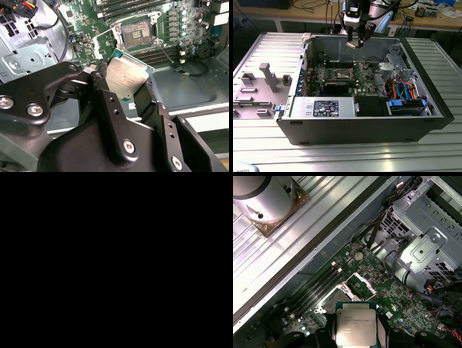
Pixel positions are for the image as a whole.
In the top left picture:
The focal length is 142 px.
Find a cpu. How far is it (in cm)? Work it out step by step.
Pixel: (127, 79)
Opposite edges: (107, 67), (141, 86)
Span in the image = √((141 - 107)² + (86 - 67)²) = 39 px
Real span ≈ 4.2 cm
Distance = focal length · real span / span in the image = 142 · 4.2 / 39 = 15.3 cm
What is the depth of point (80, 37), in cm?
30.2
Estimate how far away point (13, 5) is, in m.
0.197
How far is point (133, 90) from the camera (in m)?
0.155
